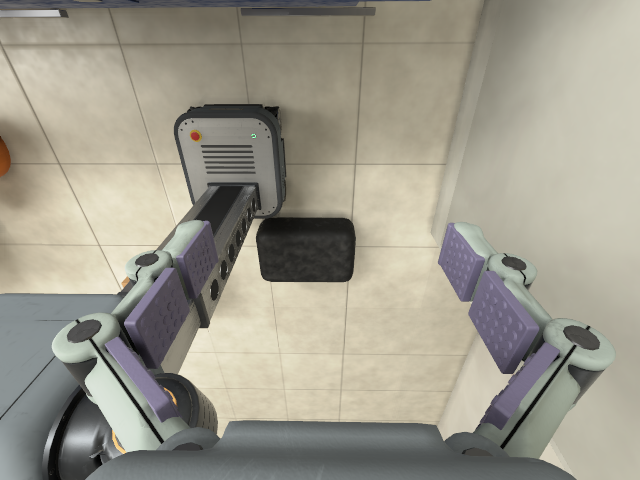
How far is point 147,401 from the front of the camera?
6.6 cm

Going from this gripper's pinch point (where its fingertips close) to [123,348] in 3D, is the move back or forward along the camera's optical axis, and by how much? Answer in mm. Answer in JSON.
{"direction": "back", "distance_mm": 63}

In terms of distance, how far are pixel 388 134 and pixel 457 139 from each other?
0.309m

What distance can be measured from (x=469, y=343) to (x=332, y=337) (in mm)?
1020

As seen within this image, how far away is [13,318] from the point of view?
40.4 centimetres

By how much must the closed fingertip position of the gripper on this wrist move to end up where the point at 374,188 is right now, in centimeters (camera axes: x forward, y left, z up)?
(141.3, -28.1, 27.0)

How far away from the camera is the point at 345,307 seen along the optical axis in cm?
202.7

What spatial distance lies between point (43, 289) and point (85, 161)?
3.589 feet

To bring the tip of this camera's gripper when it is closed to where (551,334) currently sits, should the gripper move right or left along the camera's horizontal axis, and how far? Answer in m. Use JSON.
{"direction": "right", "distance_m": 0.058}

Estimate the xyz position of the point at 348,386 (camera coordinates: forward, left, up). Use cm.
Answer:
(253.7, -24.3, -125.1)

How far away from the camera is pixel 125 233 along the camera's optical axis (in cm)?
173.0

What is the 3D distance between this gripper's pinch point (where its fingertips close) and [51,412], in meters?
0.376

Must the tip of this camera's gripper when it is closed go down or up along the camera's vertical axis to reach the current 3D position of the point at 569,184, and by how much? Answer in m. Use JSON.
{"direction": "up", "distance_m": 0.133}

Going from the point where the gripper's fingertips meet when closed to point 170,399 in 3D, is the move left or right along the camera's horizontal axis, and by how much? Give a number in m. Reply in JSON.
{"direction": "left", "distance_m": 0.037}

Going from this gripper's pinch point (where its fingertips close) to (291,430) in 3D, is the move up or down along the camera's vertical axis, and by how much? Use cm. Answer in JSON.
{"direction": "down", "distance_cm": 3.3}

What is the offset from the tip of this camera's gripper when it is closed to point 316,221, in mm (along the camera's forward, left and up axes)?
(1424, 22, 98)

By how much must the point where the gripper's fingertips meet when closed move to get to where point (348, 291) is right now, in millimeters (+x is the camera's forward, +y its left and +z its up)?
(1807, -183, -337)

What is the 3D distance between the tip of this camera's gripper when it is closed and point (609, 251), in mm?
751

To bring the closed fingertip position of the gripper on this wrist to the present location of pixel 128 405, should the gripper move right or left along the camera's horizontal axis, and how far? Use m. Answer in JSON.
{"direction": "left", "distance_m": 0.047}

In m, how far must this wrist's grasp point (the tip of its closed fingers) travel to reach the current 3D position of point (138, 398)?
0.093
